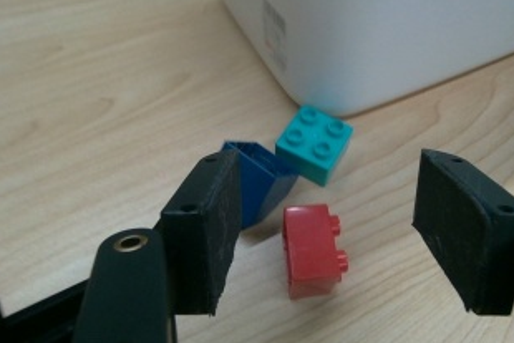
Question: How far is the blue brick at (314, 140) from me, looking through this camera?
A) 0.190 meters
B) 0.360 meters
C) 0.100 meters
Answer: A) 0.190 meters

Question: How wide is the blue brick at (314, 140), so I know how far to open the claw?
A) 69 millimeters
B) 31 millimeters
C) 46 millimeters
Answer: B) 31 millimeters

